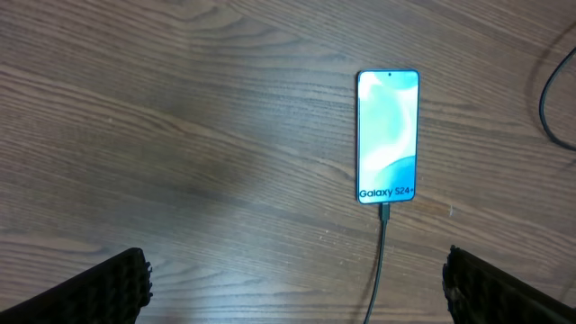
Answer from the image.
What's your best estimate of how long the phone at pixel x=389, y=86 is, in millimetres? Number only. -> 155
